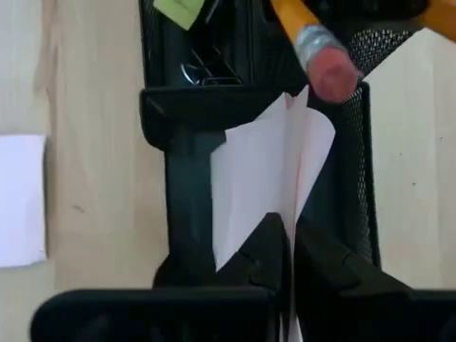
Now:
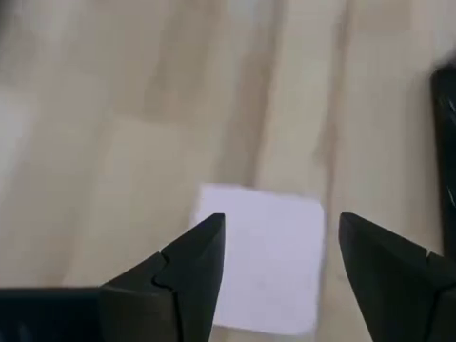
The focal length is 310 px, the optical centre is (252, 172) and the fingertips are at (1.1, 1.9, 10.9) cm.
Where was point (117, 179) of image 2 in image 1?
out of view
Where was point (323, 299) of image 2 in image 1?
[49, 228]
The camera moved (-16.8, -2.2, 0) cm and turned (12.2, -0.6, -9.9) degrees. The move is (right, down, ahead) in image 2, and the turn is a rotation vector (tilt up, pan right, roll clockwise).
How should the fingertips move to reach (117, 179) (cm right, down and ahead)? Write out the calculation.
Match in image 1: out of view, so can't triangulate
Depth ≈ 18.8 cm
Right of the camera = (x − centre x) × depth / focal length = (117 − 252) × 18.8 / 310 = -8.2 cm
Down from the camera = (y − centre y) × depth / focal length = (179 − 172) × 18.8 / 310 = 0.4 cm
From the fingertips = (right, down, depth) − fingertips = (-8.2, 0.4, 18.8) − (1.1, 1.9, 10.9) = (-9.3, -1.5, 7.9) cm
Would closing now pinch that exact spot? no
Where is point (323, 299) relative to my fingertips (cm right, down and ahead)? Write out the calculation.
Match in image 1: (49, 228)
Lens distortion: small
With the camera's turn undone = (49, 228) rotated by (-12.2, 0.6, 9.9) degrees = (31, 261)
Parallax in x = 31 − 323 = -292 px
Pixels from centre = 31 − 252 = -221 px
Depth = (focal length × move right − pixels from centre × move ahead) / parallax = (310 × (-16.8) − (-221) × 0) / (-292) = (-5208 − 0) / (-292) = -5208 / (-292) = 17.8 cm
Right of the camera = (x − centre x) × depth / focal length = (323 − 252) × 17.8 / 310 = 4.1 cm
Down from the camera = (y − centre y) × depth / focal length = (299 − 172) × 17.8 / 310 = 7.3 cm
From the fingertips = (right, down, depth) − fingertips = (4.1, 7.3, 17.8) − (1.1, 1.9, 10.9) = (3.0, 5.4, 6.9) cm
Would closing now pinch that exact spot? no
